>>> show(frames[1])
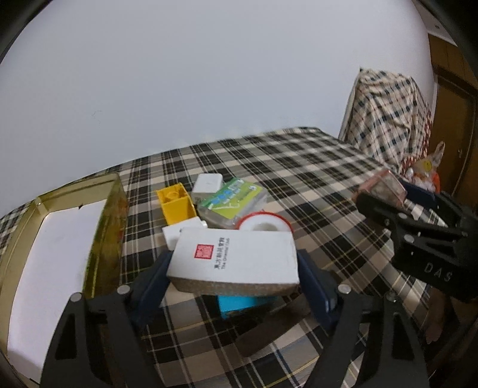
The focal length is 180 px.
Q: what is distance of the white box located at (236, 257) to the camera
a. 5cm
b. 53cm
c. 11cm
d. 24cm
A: c.
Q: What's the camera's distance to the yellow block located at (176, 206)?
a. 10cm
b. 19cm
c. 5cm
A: b.
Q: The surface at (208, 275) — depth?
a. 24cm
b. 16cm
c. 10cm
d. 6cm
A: c.
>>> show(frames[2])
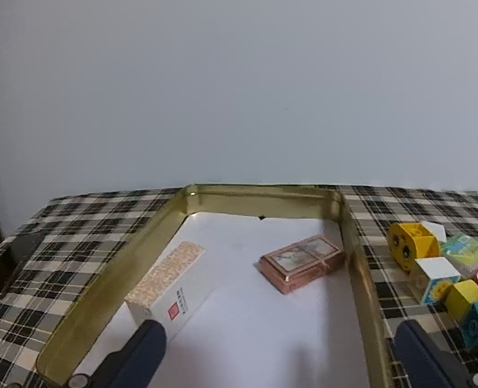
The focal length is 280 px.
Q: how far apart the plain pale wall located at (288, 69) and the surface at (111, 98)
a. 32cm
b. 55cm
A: a.
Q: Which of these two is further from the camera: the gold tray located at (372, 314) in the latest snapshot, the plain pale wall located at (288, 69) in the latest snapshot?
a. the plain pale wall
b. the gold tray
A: a.
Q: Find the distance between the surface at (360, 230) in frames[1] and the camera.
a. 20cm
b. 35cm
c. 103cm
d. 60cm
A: a.
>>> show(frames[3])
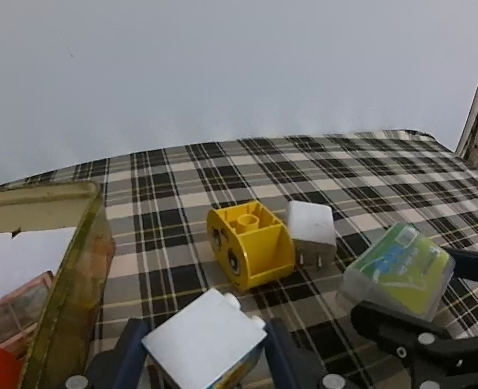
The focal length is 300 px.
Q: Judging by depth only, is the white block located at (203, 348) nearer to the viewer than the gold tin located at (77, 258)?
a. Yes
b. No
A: a.
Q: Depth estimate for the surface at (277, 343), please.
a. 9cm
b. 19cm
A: a.
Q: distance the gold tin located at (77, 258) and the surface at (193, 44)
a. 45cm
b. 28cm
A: b.
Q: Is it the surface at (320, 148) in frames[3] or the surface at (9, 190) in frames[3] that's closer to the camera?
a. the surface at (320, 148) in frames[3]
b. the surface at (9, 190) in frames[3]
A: b.
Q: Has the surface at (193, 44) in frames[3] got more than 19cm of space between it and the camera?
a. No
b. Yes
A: b.
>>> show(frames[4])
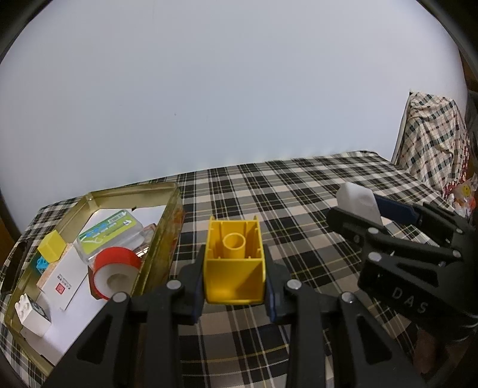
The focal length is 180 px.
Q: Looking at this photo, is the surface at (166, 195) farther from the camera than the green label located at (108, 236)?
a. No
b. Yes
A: b.
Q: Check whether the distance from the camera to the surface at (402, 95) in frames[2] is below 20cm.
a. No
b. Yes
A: a.
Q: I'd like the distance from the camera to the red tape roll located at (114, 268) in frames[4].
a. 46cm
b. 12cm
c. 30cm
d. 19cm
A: b.
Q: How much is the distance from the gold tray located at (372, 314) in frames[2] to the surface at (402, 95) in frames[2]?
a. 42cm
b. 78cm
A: a.
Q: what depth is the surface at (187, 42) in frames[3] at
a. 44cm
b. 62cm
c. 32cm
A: c.
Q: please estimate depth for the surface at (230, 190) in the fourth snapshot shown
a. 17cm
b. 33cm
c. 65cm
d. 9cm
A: b.
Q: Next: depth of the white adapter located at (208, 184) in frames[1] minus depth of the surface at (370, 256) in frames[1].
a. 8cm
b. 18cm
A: a.
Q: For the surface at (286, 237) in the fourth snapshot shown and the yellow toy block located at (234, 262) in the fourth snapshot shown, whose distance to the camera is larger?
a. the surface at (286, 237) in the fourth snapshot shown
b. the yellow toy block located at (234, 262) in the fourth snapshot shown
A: a.
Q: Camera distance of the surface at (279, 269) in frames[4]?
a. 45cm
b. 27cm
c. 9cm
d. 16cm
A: c.
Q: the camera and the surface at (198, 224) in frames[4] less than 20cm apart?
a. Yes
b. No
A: b.
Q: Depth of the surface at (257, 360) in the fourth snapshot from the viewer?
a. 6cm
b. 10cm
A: b.
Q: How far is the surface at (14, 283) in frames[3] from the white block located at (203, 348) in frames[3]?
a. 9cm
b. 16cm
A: b.
